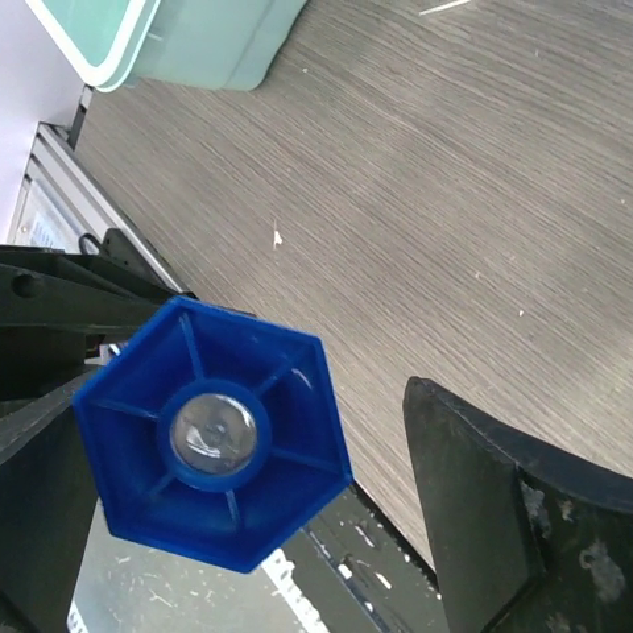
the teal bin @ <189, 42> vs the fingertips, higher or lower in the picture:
Higher.
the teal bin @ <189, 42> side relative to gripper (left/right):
Left.
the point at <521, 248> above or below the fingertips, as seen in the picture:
Above.
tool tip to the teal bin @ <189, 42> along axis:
29.4 centimeters.
